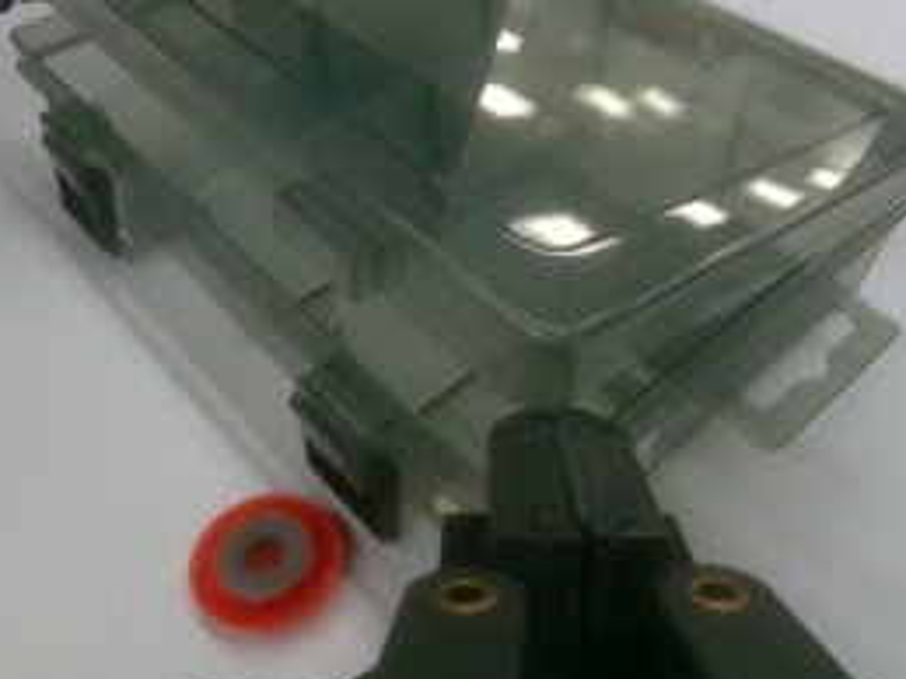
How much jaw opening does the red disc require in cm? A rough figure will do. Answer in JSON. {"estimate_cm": 3}
